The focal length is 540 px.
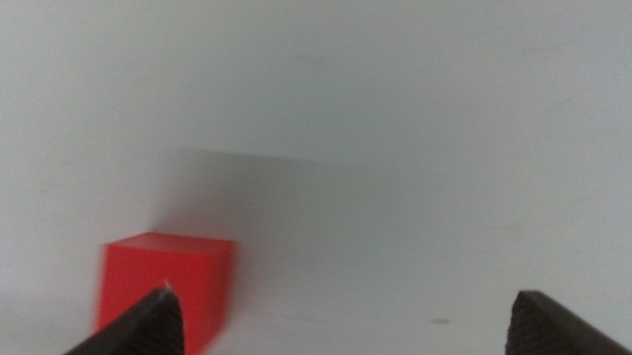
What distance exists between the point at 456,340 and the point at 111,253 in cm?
17.8

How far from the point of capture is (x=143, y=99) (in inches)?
11.46

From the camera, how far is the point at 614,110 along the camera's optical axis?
0.28 metres

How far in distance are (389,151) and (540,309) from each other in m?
0.18

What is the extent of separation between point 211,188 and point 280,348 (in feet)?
0.31

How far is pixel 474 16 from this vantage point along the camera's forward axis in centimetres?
28.2

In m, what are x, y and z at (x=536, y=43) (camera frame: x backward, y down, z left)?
(-0.281, -0.069, -0.113)

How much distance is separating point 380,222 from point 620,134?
130 mm

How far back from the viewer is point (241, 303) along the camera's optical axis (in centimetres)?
28.8

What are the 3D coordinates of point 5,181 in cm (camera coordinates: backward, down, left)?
(-29.4, 0.2, 17.1)

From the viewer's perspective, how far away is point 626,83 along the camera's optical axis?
0.912 feet

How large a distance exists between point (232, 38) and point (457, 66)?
12.0 cm

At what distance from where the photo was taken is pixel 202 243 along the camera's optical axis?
26.7 centimetres

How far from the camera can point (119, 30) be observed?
29.2 cm

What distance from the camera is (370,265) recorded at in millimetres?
285

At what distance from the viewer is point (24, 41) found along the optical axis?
0.29 m

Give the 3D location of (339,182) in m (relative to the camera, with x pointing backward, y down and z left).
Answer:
(-0.286, 0.003, -0.013)

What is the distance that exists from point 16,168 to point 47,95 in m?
0.04
